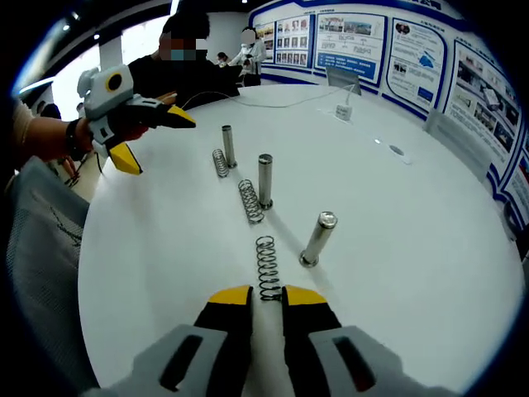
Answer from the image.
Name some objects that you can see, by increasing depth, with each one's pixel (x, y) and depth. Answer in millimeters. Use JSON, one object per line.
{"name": "silver metal pin", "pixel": [326, 222], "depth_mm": 97}
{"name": "metal spring", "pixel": [269, 284], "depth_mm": 127}
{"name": "silver metal pin", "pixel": [265, 160], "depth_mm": 138}
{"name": "metal spring", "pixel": [254, 214], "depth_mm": 172}
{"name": "silver metal pin", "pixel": [226, 131], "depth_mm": 188}
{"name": "metal spring", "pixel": [219, 159], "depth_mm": 233}
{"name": "white power adapter", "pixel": [343, 112], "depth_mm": 367}
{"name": "gray mesh chair", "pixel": [335, 77], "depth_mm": 1111}

